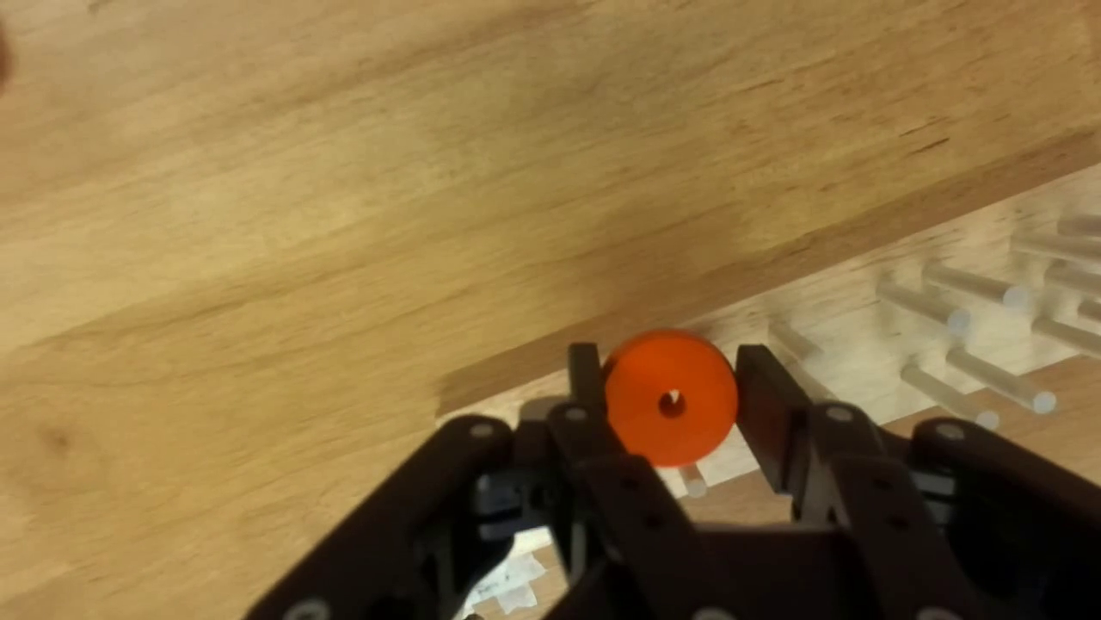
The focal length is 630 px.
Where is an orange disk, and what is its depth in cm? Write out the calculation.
Pixel: (671, 388)
Endpoints: (671, 330), (671, 466)
Apparent span = 466 - 330 = 136 px
Physical span: about 3.5 cm
Distance from the camera = focal length * physical span / apparent span = 630 * 3.5 / 136 = 16.2 cm
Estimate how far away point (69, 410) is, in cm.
20.4
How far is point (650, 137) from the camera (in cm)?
18.7
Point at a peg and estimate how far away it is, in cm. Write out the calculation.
Pixel: (999, 380)
Endpoints: (947, 354), (1054, 407)
Apparent span = sqrt((1054 - 947)^2 + (407 - 354)^2) = 119 px
Physical span: about 3.3 cm
Distance from the camera = focal length * physical span / apparent span = 630 * 3.3 / 119 = 17.5 cm
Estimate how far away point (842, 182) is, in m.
0.190
